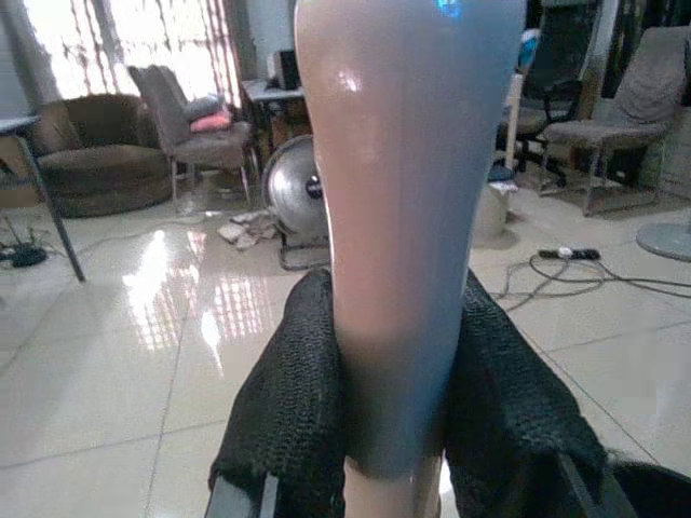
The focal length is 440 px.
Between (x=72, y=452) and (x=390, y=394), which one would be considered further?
(x=72, y=452)

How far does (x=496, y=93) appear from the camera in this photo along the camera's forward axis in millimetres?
76

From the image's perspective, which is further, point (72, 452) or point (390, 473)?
point (72, 452)

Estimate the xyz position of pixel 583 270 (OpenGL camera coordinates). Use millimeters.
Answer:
(831, -36, -1569)

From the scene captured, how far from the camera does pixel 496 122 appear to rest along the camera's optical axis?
0.259 ft

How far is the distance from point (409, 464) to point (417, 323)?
32 mm

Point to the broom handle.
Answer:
(394, 216)

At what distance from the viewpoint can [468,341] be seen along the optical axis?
0.07 metres

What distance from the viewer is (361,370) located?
2.66 inches

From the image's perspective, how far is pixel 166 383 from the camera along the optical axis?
3.838 ft

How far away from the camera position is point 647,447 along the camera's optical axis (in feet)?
3.02

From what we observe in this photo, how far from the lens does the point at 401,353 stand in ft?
0.21

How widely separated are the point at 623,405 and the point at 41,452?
134.1 centimetres

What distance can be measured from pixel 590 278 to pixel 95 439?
1.55 m

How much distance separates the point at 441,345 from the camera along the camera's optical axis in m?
0.07

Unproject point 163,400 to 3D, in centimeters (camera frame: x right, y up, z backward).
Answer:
(-47.8, -35.8, -111.2)
